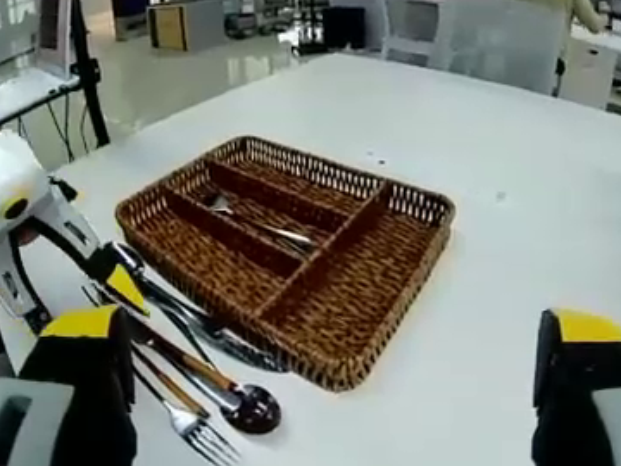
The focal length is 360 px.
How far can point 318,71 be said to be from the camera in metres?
1.021

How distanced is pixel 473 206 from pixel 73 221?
0.480 metres

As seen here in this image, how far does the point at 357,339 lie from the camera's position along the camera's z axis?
0.332 metres

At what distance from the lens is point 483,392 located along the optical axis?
0.904 feet

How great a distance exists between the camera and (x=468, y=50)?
0.989m

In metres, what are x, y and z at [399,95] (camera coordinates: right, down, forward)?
(0.223, -0.338, 0.844)

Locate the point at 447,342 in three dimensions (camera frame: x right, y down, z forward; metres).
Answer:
(0.128, 0.110, 0.324)

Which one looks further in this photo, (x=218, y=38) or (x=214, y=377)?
(x=218, y=38)

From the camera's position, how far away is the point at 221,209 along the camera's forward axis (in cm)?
48.2

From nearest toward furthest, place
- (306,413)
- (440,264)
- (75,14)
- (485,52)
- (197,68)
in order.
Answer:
1. (306,413)
2. (440,264)
3. (75,14)
4. (485,52)
5. (197,68)

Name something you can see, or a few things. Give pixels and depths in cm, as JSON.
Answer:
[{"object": "spoon", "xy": [254, 406], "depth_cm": 26.8}]

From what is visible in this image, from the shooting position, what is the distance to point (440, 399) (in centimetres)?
27.9

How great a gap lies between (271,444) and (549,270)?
35.5 centimetres

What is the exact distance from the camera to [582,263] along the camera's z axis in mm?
371

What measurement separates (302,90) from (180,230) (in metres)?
0.576

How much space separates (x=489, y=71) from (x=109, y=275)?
114.1 centimetres

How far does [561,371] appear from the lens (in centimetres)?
7.1

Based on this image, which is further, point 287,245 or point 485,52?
point 485,52
